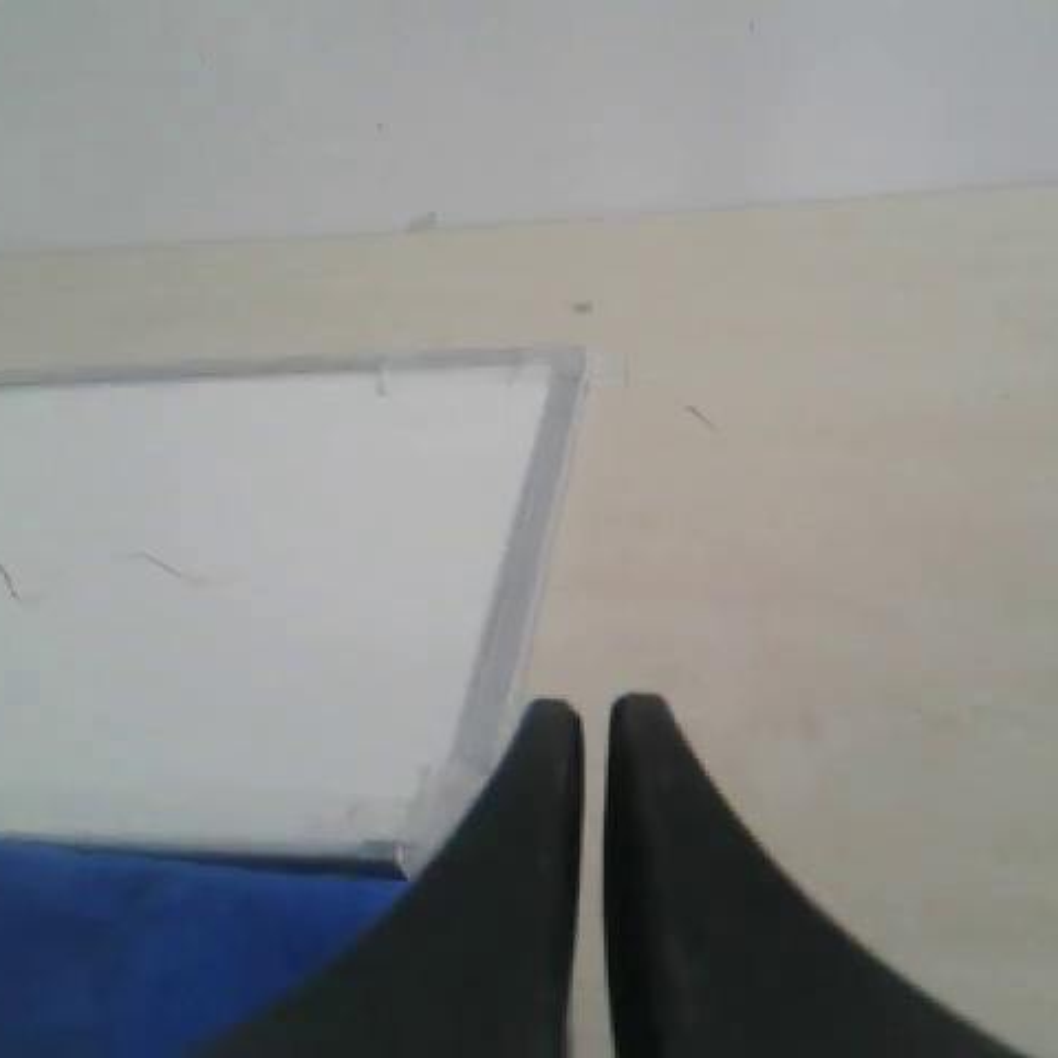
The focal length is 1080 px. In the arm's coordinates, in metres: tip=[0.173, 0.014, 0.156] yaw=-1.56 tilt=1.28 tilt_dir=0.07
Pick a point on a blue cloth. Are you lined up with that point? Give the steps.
Blue cloth: at (122, 951)
Going straight down, the gripper lands: below the picture
Error right in the picture ≈ -0.140 m
Error up in the picture ≈ 0.071 m
Picture right, in the arm's axes = (cos(yaw), sin(yaw)) = (cos(-1.56), sin(-1.56)) = (0.011, -1.000)
Picture up, in the arm's axes = (-sin(yaw), cos(yaw)) = (1.000, 0.011)
Move = error right × picture right + error up × picture up = -0.140 × (0.011, -1.000) + 0.071 × (1.000, 0.011) = (0.069, 0.141) m
Goal = tip + move = (0.173, 0.014) + (0.069, 0.141) = (0.242, 0.155) m
Distance to move = √(0.069² + 0.141²) = 0.157 m
Lined up (within 0.02 m)? 0.157 ≥ 0.02, so no
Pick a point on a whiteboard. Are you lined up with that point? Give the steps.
Whiteboard: at (232, 574)
Going straight down, the gripper lands: below the picture
Error right in the picture ≈ -0.175 m
Error up in the picture ≈ 0.253 m
Picture right, in the arm's axes = (cos(yaw), sin(yaw)) = (cos(-1.56), sin(-1.56)) = (0.011, -1.000)
Picture up, in the arm's axes = (-sin(yaw), cos(yaw)) = (1.000, 0.011)
Move = error right × picture right + error up × picture up = -0.175 × (0.011, -1.000) + 0.253 × (1.000, 0.011) = (0.251, 0.178) m
Goal = tip + move = (0.173, 0.014) + (0.251, 0.178) = (0.424, 0.192) m
Distance to move = √(0.251² + 0.178²) = 0.308 m
Lined up (within 0.02 m)? 0.308 ≥ 0.02, so no
